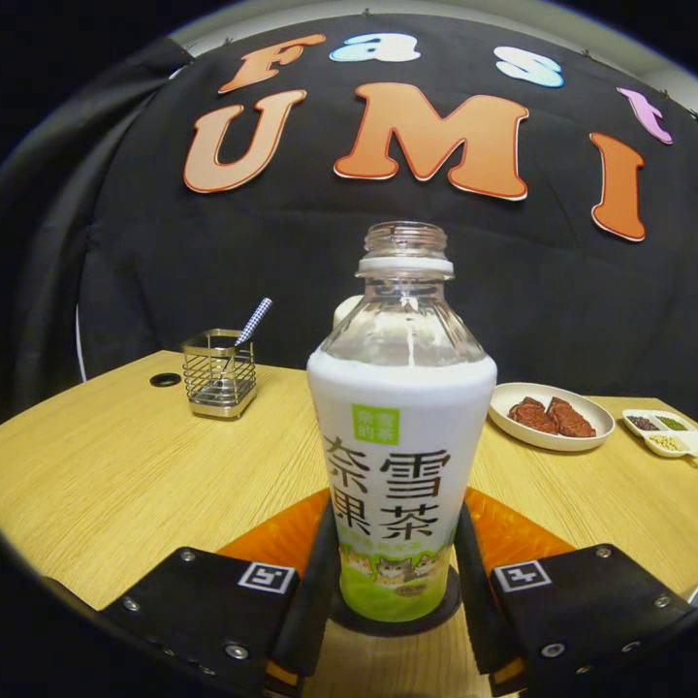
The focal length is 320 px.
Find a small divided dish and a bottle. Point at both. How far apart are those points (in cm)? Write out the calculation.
Small divided dish: at (653, 423), depth ≈ 38.4 cm
Bottle: at (399, 366), depth ≈ 7.7 cm
Gap across the image ≈ 43.6 cm
Depth gap = 38.4 − 7.7 = 30.7 cm
Straight-line distance = √(gap across the image² + depth gap²) = √(43.6² + 30.7²) = 53.3 cm
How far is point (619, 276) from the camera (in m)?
0.500
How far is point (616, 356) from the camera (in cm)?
55.3
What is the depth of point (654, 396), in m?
0.589
